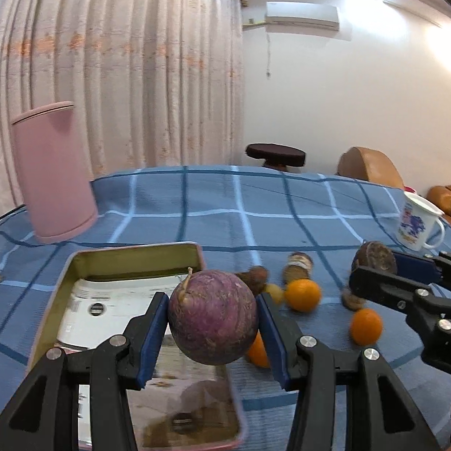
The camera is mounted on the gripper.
Q: the round purple-skinned fruit at <213, 317> how wide
Answer in inches.
A: 1.7 inches.
Q: Compute the depth of the blue checked tablecloth at <208, 208> in camera coordinates. Answer in inches.
A: 16.0 inches.
Q: Not the pixel distance, the real one: how far is the blue checked tablecloth at <208, 208> from the open pink rectangular tin at <136, 251> (inches)?
A: 7.8 inches.
